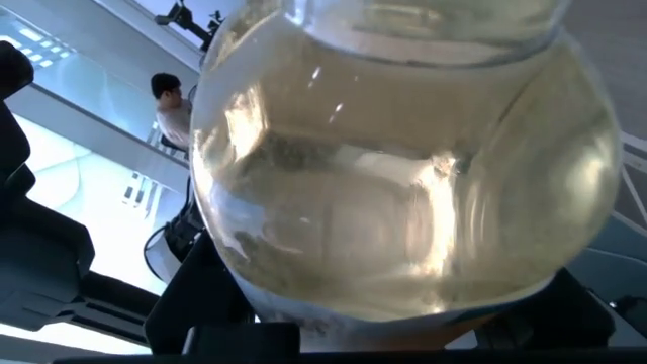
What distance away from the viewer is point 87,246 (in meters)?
0.255

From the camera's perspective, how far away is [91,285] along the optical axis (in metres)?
0.286

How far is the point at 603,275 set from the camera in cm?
94.2

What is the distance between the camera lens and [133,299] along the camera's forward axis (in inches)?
12.45

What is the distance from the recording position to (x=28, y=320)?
0.251 m

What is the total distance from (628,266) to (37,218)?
127.2cm

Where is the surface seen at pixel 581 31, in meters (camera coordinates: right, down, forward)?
(0.465, -0.264, 0.591)

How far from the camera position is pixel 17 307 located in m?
0.241

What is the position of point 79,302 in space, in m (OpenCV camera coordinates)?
(-0.209, 0.107, 0.276)

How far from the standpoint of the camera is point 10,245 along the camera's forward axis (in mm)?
218

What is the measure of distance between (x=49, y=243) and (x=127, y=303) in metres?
0.108

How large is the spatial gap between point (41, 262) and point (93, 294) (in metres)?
0.070

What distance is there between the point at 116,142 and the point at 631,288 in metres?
2.429

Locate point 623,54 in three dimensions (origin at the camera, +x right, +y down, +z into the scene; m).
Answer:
(0.470, -0.195, 0.516)

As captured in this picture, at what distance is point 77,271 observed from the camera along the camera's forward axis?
0.247m

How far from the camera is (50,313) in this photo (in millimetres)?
255
